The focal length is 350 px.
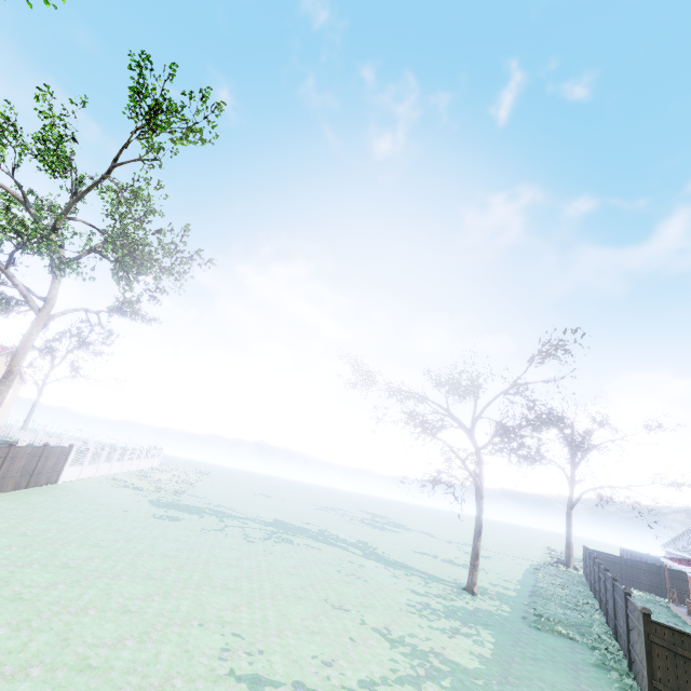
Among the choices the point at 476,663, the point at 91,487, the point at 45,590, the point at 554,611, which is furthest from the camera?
the point at 91,487

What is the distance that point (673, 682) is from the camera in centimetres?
895

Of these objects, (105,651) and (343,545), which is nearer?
(105,651)

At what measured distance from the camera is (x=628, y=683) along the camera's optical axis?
34.8 feet

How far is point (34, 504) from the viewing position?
55.8 feet

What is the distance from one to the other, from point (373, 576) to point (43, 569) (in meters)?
13.3

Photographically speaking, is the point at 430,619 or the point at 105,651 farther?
the point at 430,619

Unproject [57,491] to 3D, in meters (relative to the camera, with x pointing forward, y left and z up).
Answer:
(20.75, 17.28, -8.79)

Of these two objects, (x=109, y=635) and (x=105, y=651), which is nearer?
(x=105, y=651)

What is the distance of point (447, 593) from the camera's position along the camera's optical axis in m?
17.3

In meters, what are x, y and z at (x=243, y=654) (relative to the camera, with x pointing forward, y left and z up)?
(8.27, 2.44, -7.41)

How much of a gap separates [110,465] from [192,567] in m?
24.6

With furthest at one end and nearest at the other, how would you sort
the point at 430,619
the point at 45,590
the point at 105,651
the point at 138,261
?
the point at 138,261 → the point at 430,619 → the point at 45,590 → the point at 105,651

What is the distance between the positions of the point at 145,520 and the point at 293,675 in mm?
14218

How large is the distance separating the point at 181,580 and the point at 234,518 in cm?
1271

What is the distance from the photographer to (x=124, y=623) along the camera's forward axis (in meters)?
8.53

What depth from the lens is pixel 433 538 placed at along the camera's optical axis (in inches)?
1432

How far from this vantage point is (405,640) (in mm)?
10789

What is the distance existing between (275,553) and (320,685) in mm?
10517

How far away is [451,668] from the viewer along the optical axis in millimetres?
9672

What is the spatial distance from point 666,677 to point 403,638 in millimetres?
6898

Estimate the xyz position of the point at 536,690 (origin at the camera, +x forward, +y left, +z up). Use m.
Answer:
(9.47, -5.22, -9.45)

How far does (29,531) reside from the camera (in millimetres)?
13312
